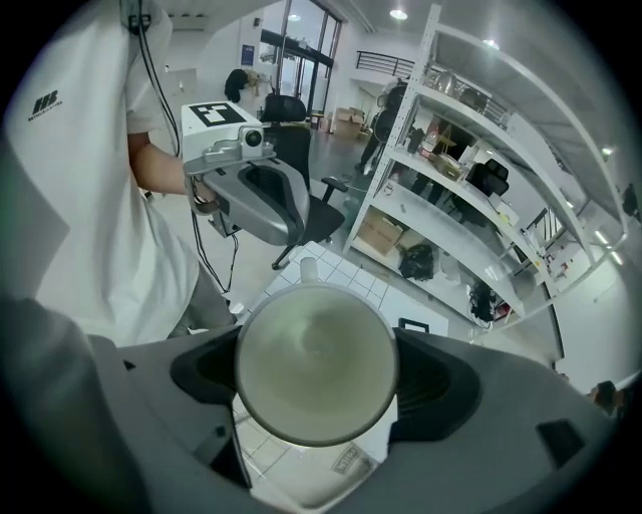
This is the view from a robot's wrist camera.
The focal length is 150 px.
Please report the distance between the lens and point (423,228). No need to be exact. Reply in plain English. Point (423,228) is at a depth of 101 cm.
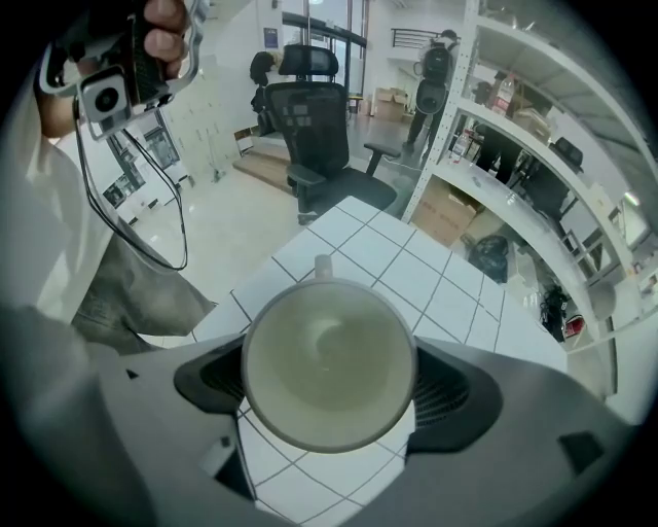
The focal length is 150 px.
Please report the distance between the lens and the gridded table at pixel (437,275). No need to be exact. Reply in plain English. The gridded table at pixel (437,275) is at a depth of 19 cm.
